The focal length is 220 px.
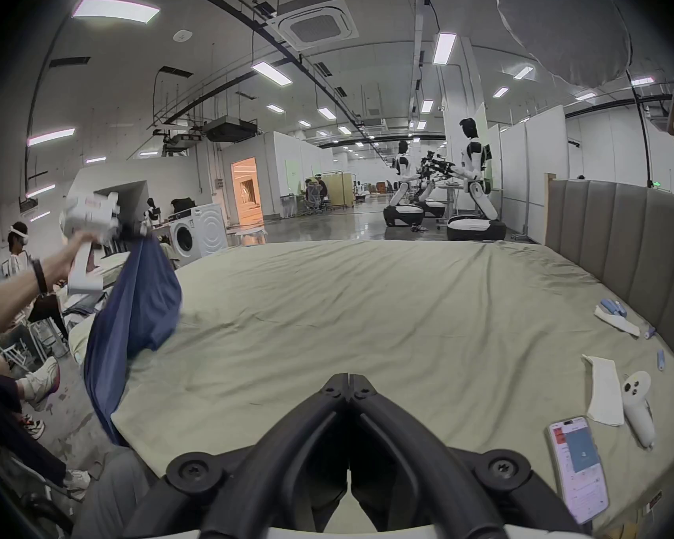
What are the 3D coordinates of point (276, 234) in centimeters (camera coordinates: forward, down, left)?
(524.0, -85.4, 145.8)

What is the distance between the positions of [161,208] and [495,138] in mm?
8916

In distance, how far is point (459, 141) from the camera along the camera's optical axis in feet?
15.62

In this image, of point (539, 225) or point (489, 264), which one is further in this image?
point (539, 225)

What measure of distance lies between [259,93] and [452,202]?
7409 mm

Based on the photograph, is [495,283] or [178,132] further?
[178,132]

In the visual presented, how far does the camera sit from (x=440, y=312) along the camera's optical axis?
1.441ft

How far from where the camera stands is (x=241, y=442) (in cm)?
20.4

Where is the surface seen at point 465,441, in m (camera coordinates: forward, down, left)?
(0.175, 0.192, -0.144)

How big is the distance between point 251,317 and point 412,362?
14.70 inches

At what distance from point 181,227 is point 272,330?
9.817ft

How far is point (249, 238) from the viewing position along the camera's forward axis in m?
2.17

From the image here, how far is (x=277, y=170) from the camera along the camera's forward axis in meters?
7.07

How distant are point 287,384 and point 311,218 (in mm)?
6720

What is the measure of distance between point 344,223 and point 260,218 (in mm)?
4103

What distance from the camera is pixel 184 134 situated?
545.8cm

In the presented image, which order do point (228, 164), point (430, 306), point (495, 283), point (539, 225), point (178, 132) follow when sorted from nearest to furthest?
point (430, 306) < point (495, 283) < point (539, 225) < point (178, 132) < point (228, 164)

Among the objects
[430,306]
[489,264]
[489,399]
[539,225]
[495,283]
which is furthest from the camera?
[539,225]

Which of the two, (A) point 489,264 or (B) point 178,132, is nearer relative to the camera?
(A) point 489,264

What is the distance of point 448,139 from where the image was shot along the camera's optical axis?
5035 millimetres

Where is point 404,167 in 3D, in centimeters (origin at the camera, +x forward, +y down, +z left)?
(355.1, -179.0, -116.0)

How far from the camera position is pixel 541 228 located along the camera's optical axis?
6.967 feet

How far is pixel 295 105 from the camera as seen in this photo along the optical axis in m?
6.80
